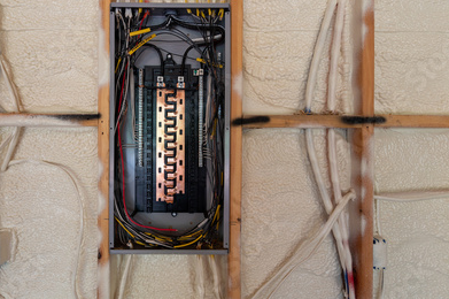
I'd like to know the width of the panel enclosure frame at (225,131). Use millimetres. 347 millimetres
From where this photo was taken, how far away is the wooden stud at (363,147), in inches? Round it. 43 inches
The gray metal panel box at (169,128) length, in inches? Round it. 31 inches
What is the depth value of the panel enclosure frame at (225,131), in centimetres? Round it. 104 centimetres
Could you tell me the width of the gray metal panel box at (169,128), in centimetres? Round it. 37 centimetres
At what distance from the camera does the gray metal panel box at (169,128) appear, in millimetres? 1092 millimetres
